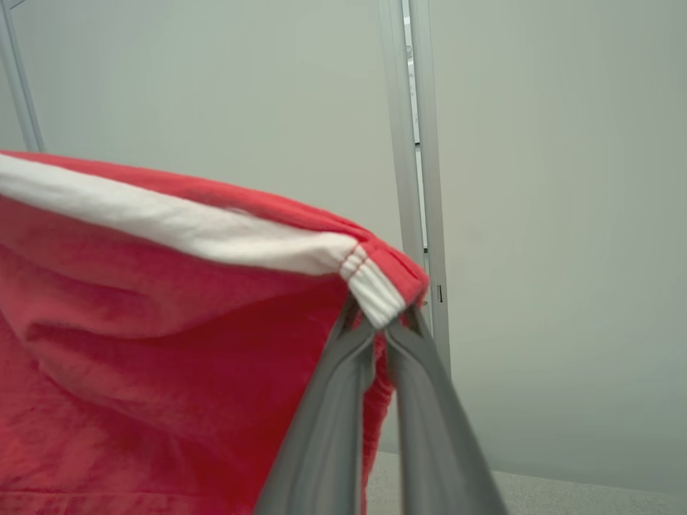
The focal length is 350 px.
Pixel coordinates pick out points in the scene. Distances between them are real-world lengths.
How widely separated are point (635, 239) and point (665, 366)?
0.218 metres

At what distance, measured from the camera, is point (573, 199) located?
1.721ft

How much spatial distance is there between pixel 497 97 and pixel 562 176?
16.0cm

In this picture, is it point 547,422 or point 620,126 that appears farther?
point 547,422

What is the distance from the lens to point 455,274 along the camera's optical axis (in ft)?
2.067

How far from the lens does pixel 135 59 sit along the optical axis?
0.774 metres

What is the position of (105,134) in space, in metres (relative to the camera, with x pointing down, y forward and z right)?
(-0.294, 0.863, -0.565)

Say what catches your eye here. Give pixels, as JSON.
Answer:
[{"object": "garment", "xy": [125, 344]}]

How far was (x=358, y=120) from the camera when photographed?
24.61 inches

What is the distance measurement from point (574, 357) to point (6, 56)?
1.480 meters

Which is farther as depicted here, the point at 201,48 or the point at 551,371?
the point at 201,48

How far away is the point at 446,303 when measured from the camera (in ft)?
2.138

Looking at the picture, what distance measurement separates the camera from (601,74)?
0.474 metres

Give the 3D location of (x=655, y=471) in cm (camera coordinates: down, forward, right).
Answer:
(37.9, 56.4, 54.8)

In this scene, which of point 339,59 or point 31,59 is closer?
point 339,59

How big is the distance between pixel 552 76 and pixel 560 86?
0.78 inches

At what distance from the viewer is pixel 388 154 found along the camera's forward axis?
0.621m

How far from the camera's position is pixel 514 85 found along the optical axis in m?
0.523
